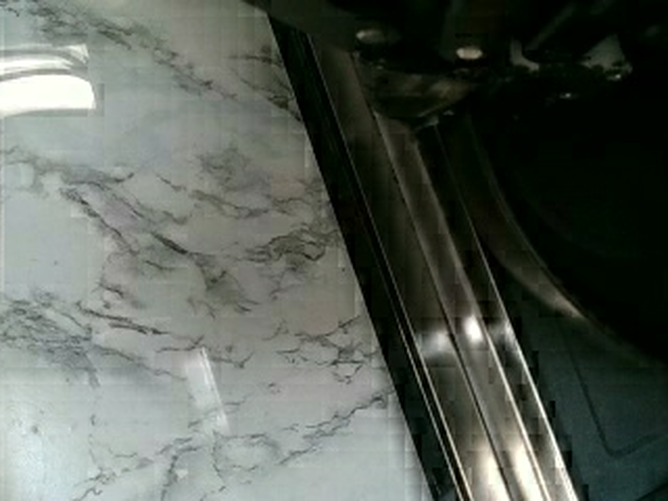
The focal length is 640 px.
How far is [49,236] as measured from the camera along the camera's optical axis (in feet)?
0.661

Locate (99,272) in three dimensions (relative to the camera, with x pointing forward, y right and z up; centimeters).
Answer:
(20.4, -7.5, -0.7)

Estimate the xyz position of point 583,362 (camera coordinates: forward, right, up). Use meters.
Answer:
(0.221, 0.085, -0.038)

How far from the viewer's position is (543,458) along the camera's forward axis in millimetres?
194

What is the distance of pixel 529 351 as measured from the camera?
21.5cm

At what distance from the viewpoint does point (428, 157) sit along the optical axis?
0.672 feet

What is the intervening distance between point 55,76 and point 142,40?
33 millimetres

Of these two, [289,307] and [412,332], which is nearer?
[412,332]

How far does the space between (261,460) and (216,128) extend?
114 millimetres

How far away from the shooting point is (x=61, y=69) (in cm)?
21.5

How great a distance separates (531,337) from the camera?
216mm

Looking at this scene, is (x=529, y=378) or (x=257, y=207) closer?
(x=529, y=378)

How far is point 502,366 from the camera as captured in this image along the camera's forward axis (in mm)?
197

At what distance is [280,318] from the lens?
22.1 cm

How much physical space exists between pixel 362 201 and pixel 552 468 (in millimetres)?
98

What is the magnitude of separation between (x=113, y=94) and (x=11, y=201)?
4.9 centimetres

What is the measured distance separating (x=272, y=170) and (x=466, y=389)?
0.101m

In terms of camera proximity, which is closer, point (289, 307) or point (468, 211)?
point (468, 211)

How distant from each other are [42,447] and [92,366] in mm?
26

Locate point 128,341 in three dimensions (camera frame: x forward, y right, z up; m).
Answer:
(0.202, -0.065, -0.029)

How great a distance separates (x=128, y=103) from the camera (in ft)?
0.721
